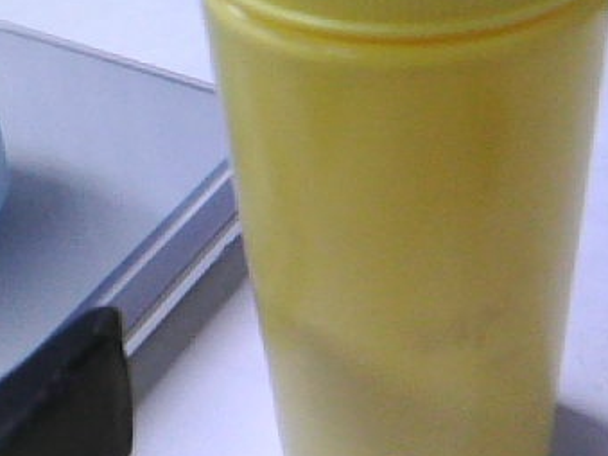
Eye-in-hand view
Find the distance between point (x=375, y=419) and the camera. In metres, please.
Looks like 0.156 m.
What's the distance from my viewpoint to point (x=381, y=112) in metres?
That's 0.111 m.
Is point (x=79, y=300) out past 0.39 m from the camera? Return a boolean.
false
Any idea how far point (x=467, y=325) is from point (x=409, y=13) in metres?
The distance is about 0.054 m.
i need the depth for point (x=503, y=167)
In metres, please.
Around 0.118 m.
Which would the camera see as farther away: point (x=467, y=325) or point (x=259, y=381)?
Point (x=259, y=381), by depth.
